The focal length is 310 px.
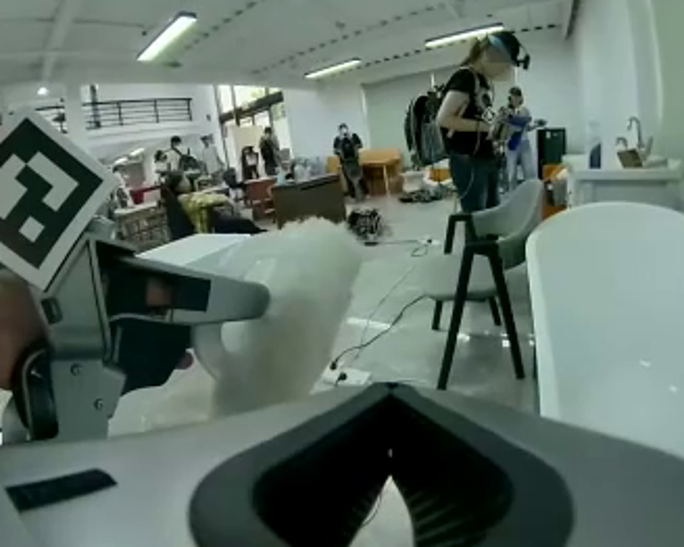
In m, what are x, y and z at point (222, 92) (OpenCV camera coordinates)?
(-2.011, -2.825, 4.494)

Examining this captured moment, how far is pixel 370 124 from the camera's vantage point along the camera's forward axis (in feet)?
16.052

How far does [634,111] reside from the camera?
4.109 ft

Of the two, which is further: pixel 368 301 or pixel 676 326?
pixel 368 301

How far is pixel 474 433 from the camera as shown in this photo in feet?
0.233

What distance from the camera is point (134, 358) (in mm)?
174

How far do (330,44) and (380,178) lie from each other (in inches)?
95.69

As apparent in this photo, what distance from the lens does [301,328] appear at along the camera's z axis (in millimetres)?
218

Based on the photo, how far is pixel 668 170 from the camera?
830 millimetres

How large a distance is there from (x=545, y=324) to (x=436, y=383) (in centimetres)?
73.1

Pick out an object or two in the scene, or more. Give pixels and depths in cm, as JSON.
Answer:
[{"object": "tub", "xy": [657, 333], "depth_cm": 70.3}]

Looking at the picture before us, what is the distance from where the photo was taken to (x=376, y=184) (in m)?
5.509

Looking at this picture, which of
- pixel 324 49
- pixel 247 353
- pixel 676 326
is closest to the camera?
pixel 247 353

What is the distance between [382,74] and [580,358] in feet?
16.718

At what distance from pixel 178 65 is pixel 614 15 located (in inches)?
191.97

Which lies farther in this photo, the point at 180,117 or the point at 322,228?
the point at 180,117

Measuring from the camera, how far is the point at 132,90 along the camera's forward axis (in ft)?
13.354

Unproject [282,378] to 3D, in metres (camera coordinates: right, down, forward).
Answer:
(-0.043, 0.076, 0.226)
